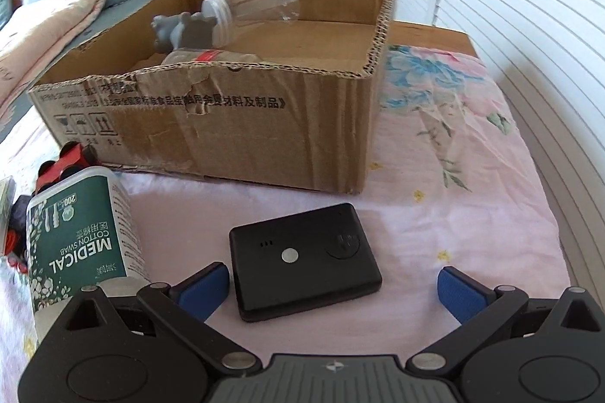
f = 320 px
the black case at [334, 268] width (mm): 66
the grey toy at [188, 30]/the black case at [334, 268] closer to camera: black case
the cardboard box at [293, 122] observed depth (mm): 140
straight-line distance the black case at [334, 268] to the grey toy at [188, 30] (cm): 22
